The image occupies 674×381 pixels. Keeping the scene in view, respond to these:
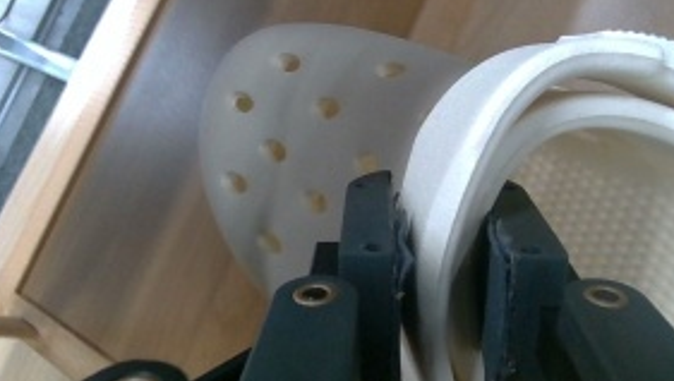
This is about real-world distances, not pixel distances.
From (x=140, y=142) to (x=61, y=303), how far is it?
4.12 inches

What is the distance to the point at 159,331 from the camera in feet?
0.923

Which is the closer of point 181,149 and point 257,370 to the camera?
point 257,370

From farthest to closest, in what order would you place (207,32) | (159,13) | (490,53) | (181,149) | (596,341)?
(159,13) → (207,32) → (181,149) → (490,53) → (596,341)

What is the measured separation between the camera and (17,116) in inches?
53.46

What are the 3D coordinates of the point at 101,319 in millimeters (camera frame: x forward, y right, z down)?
(302, -130, 73)

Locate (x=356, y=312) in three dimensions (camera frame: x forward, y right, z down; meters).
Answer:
(0.073, 0.003, 0.017)

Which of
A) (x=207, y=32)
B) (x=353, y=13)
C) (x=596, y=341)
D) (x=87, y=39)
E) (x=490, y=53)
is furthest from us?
(x=87, y=39)

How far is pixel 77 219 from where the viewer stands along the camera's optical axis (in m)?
0.335

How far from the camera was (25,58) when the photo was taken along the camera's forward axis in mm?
1390

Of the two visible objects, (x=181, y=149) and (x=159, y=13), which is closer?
(x=181, y=149)

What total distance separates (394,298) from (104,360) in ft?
0.850

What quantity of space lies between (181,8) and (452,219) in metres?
0.314

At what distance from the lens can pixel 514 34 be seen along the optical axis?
24.6 cm

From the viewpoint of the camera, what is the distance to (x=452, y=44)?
256 millimetres

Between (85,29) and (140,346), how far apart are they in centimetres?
134.1

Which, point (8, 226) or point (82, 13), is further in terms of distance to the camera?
point (82, 13)

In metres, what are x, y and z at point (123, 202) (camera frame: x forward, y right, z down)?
(0.323, -0.124, 0.008)

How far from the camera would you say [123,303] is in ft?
0.980

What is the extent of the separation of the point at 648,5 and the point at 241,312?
0.238 m

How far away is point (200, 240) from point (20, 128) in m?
1.259

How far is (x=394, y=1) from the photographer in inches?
11.02

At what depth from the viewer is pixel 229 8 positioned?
33.5 centimetres
